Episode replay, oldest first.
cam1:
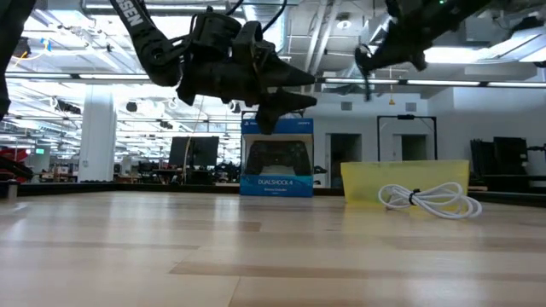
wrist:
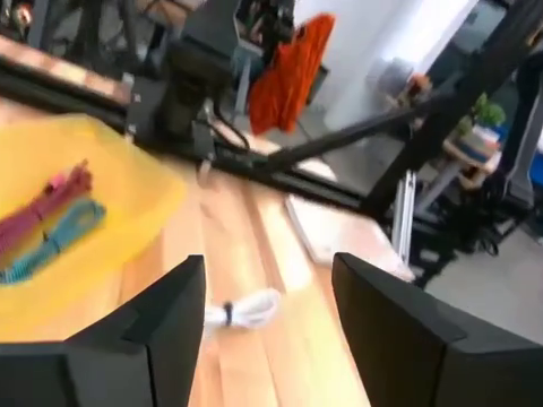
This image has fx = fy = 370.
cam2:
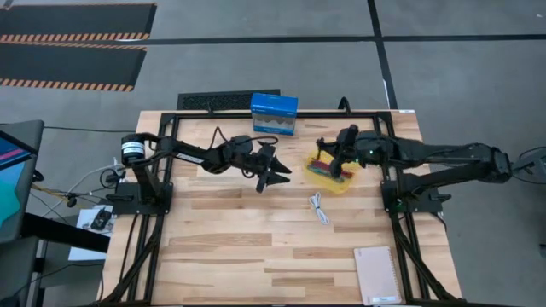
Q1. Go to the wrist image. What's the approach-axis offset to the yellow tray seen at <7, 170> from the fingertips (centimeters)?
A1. 17.0 cm

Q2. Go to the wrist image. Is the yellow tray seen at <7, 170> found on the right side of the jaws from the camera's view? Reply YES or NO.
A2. NO

